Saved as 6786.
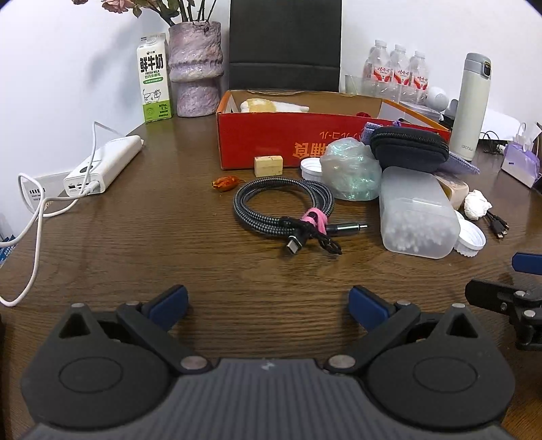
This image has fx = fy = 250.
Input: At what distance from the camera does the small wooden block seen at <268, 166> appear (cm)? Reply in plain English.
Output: The photo places the small wooden block seen at <268, 166> at a depth of 27.6 cm.
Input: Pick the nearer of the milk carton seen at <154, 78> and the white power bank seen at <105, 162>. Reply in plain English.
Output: Of the two, the milk carton seen at <154, 78> and the white power bank seen at <105, 162>, the one nearest the camera is the white power bank.
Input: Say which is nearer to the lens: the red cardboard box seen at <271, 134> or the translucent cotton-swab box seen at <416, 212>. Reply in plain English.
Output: For the red cardboard box seen at <271, 134> versus the translucent cotton-swab box seen at <416, 212>, closer to the camera is the translucent cotton-swab box.
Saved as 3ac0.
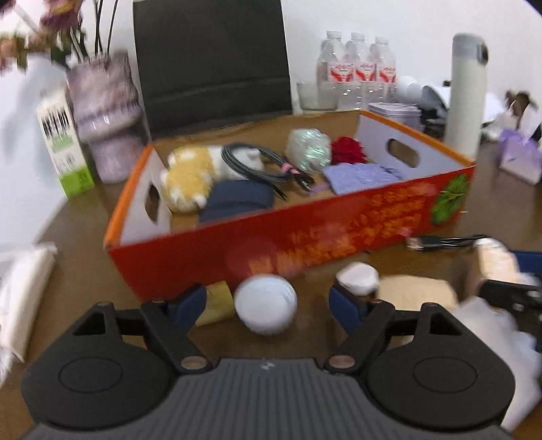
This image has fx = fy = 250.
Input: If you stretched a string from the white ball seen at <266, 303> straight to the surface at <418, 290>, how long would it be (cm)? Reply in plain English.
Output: A straight line from the white ball seen at <266, 303> to the surface at <418, 290> would be 10.9 cm long.
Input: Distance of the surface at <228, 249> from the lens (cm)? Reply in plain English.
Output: From where the picture was taken, the surface at <228, 249> is about 15.0 cm away.
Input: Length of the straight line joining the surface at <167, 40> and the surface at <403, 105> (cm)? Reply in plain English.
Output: The distance of the surface at <167, 40> from the surface at <403, 105> is about 47.9 cm.
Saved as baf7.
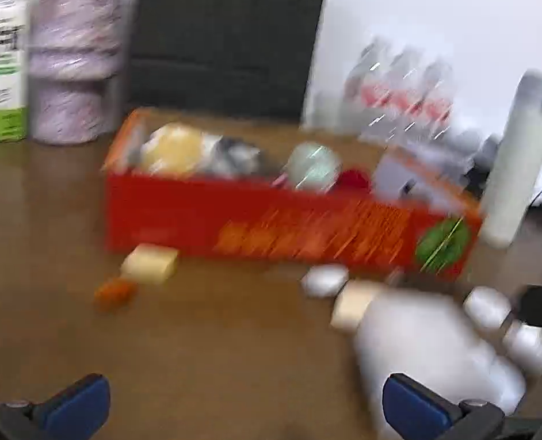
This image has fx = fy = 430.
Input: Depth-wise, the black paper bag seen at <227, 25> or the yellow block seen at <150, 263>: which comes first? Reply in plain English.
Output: Weighing the black paper bag seen at <227, 25> against the yellow block seen at <150, 263> for camera distance, the nearer is the yellow block.
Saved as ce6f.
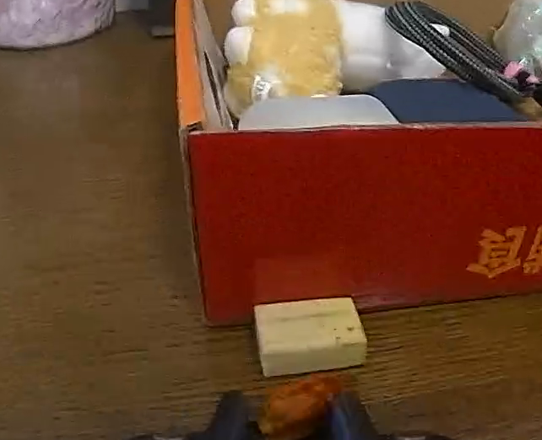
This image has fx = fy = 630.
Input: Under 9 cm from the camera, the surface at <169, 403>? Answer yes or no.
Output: no
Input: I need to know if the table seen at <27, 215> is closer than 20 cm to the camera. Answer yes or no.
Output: no
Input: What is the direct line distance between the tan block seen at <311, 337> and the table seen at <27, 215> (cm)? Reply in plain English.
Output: The estimated distance from the table seen at <27, 215> to the tan block seen at <311, 337> is 14.2 cm.
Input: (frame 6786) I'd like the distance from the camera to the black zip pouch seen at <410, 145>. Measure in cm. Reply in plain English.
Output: Looking through the camera, the black zip pouch seen at <410, 145> is about 16.9 cm away.
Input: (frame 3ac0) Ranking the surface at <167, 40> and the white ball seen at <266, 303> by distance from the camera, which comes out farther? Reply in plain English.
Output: Comparing how far the surface at <167, 40> and the white ball seen at <266, 303> are from the camera, the farther is the surface at <167, 40>.
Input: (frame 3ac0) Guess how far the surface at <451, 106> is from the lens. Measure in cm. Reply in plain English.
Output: The photo places the surface at <451, 106> at a depth of 28.2 cm.
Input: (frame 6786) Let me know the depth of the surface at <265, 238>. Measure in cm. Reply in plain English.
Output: The surface at <265, 238> lies at roughly 20.0 cm from the camera.
